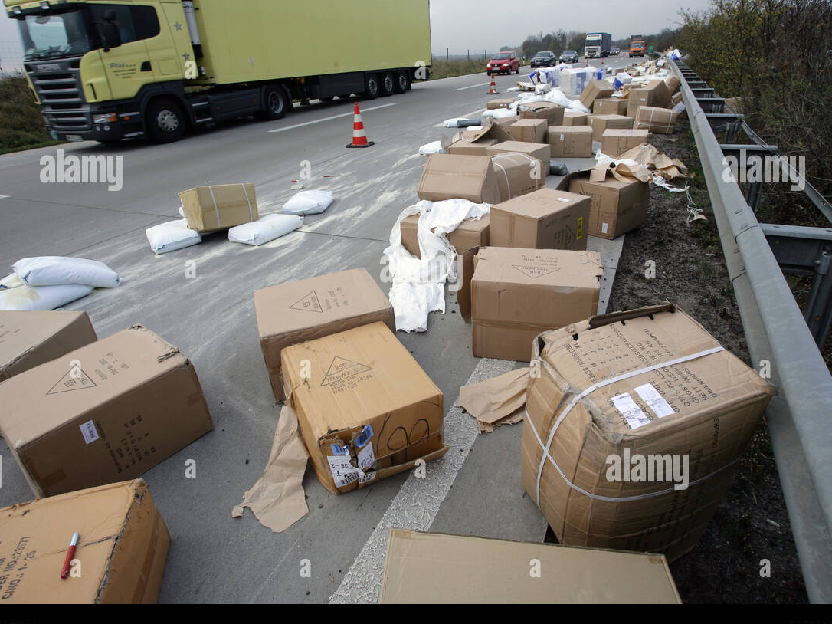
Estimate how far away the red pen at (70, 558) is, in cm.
155.0
